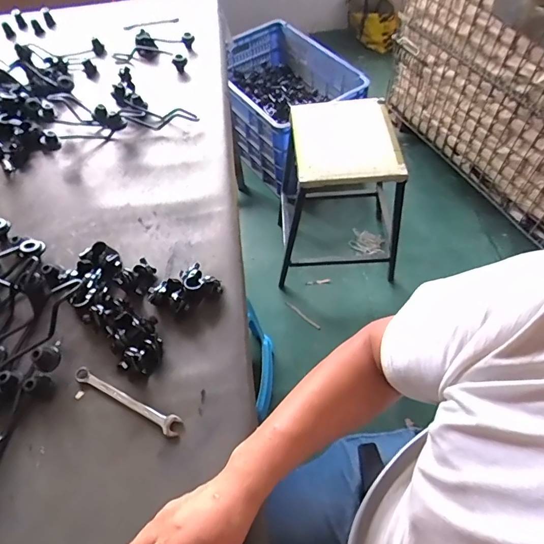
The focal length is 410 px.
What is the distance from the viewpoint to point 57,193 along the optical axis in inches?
29.30

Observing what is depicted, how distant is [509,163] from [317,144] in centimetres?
61.6

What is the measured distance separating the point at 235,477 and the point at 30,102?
0.84m

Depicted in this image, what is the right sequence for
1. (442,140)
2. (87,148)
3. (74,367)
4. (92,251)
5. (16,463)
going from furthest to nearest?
1. (442,140)
2. (87,148)
3. (92,251)
4. (74,367)
5. (16,463)

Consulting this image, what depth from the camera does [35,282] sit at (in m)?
0.60

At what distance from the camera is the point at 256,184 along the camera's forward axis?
1.71 m

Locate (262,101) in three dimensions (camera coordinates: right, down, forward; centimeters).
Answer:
(-3.7, -67.3, 160.5)

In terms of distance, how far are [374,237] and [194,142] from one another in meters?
0.90

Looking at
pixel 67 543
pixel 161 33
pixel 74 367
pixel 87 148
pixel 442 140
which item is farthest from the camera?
pixel 442 140

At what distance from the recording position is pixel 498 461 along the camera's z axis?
0.26m

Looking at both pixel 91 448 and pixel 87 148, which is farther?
pixel 87 148

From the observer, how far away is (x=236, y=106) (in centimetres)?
150.9

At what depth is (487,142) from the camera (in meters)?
1.32

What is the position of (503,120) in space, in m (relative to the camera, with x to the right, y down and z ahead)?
(0.700, -0.457, 1.226)

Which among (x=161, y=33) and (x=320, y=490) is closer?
(x=320, y=490)

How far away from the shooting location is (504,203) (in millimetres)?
1382

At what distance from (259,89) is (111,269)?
129.2cm

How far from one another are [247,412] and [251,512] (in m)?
0.13

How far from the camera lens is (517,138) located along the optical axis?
1.23 metres

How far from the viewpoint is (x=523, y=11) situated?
3.511 ft

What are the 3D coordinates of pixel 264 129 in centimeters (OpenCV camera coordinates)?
(-2.6, -50.4, 143.8)

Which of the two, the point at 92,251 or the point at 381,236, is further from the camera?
the point at 381,236

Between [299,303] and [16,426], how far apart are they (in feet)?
3.21
